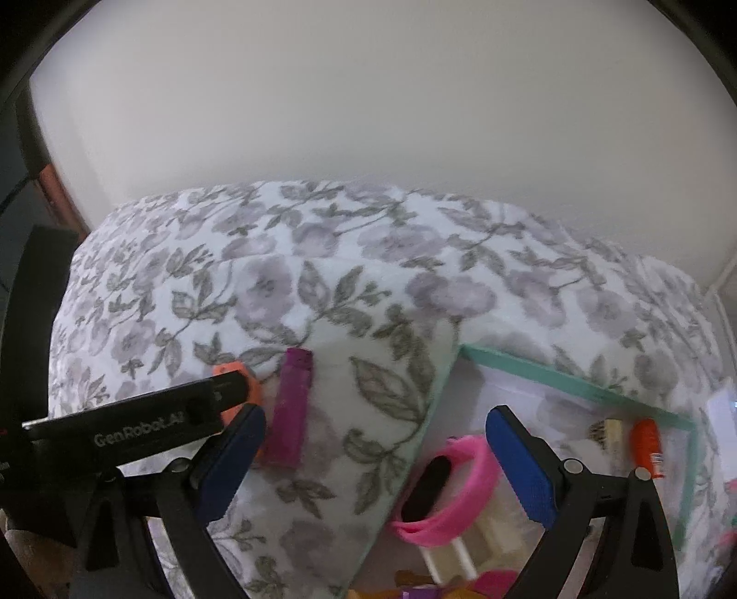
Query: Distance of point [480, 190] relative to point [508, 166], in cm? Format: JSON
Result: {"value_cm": 4.8}
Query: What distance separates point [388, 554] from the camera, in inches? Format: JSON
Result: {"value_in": 4.7}
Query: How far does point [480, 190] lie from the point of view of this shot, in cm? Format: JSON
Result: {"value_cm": 29.8}
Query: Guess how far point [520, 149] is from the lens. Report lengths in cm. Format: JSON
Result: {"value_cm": 24.3}
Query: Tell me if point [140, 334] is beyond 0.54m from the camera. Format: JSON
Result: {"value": false}
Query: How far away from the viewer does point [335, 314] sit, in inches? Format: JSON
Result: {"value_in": 8.5}
